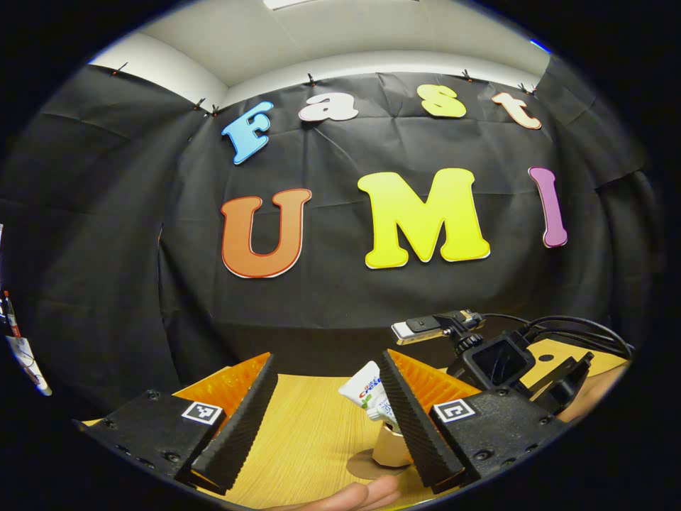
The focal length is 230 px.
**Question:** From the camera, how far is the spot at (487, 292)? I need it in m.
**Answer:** The spot at (487, 292) sits 0.519 m from the camera.

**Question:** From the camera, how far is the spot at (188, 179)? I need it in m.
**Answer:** The spot at (188, 179) sits 0.630 m from the camera.

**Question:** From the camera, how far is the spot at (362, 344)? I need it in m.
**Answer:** The spot at (362, 344) sits 0.531 m from the camera.

